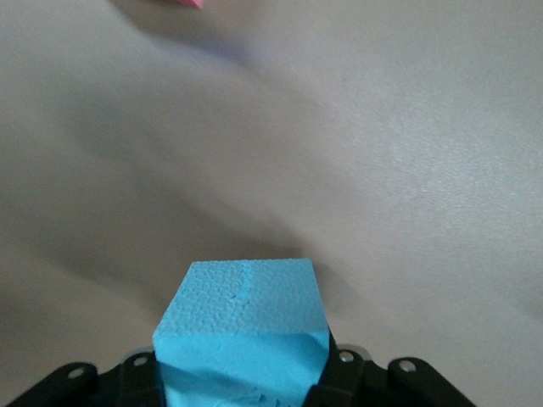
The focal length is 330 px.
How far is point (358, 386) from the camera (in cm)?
9.6
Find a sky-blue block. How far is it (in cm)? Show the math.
Position in the image: (240, 338)
Opposite edges: (154, 332), (328, 332)
Apparent size = 328 - 154 = 174 px
Actual size ~ 5.7 cm
Distance from the camera = focal length * actual size / apparent size = 330 * 5.7 / 174 = 10.8 cm
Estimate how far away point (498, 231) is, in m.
0.162
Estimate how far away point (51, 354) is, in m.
0.198
